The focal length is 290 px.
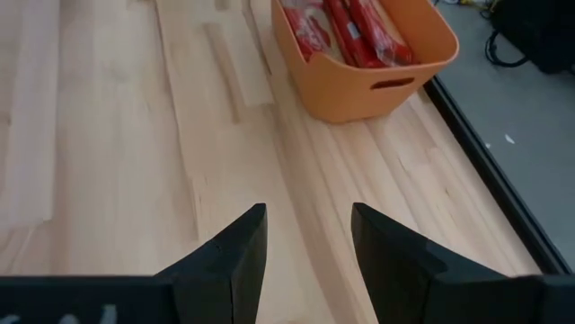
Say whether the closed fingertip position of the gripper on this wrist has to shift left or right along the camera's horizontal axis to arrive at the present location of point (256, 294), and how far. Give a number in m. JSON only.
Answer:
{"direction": "left", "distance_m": 0.019}

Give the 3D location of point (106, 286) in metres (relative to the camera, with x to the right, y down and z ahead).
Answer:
(-0.021, 0.015, 0.034)

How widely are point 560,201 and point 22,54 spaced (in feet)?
7.003

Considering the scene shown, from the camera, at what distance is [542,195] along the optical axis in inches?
59.17

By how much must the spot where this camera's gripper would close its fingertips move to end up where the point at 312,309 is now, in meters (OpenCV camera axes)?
(0.017, 0.130, 0.187)

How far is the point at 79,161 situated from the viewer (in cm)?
32.7

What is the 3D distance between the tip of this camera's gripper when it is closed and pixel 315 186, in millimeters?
253

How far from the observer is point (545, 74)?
78.46 inches

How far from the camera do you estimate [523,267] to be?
356 millimetres

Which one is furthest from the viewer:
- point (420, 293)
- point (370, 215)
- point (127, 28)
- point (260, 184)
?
point (127, 28)

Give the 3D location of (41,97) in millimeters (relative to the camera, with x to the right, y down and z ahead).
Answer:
(-302, -82, 357)

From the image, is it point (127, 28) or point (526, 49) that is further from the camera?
point (526, 49)

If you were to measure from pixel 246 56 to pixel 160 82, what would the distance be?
0.437 ft

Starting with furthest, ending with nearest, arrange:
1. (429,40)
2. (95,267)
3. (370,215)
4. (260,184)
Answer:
(429,40) → (260,184) → (95,267) → (370,215)

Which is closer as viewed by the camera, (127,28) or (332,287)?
(332,287)

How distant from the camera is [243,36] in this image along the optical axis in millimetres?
466

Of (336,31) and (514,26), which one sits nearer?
(336,31)

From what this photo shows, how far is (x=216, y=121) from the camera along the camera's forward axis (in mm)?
383

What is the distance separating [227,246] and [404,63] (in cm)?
36.2

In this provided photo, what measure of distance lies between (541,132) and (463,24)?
0.966 metres

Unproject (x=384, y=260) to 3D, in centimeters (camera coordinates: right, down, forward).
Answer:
(2.7, 2.6, 7.9)

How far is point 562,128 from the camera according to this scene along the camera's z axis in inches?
69.41

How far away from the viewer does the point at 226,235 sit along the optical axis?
0.077m

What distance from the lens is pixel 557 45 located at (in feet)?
6.015

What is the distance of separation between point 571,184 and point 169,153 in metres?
2.092

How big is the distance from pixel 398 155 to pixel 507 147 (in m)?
1.646

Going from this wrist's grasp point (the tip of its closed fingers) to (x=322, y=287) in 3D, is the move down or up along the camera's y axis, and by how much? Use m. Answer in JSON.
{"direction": "down", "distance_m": 0.112}
